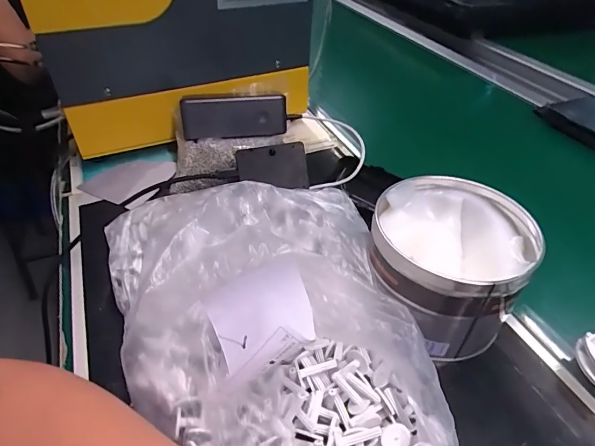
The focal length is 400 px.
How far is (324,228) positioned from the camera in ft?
1.199

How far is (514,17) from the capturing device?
1036 mm

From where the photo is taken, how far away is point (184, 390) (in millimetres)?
299

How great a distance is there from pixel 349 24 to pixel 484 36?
385 millimetres

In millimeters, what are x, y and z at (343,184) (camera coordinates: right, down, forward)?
(56, -48, 503)

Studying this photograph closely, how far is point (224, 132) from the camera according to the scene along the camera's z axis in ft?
1.628

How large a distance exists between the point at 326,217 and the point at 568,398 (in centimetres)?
24.0

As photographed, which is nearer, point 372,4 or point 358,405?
point 358,405

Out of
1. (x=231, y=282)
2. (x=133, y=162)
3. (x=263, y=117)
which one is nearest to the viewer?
(x=231, y=282)

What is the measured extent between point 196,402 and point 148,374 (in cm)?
4.5

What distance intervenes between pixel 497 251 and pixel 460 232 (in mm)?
38

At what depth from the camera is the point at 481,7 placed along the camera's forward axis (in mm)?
949

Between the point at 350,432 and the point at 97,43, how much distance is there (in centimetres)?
59.6

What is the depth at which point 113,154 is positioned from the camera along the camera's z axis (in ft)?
1.800

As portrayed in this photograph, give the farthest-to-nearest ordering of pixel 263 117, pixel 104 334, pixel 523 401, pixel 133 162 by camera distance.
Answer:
pixel 133 162 → pixel 263 117 → pixel 104 334 → pixel 523 401

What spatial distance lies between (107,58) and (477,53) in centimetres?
84.4

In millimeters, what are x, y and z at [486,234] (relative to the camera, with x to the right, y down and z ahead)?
(165, 10, 360)

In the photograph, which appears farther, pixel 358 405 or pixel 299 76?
pixel 299 76

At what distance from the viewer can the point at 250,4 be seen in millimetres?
496

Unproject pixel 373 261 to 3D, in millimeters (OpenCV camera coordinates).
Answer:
(63, 32, 339)

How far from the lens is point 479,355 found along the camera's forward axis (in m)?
0.355

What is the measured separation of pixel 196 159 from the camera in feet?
1.589

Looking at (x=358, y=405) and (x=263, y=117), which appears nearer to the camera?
(x=358, y=405)
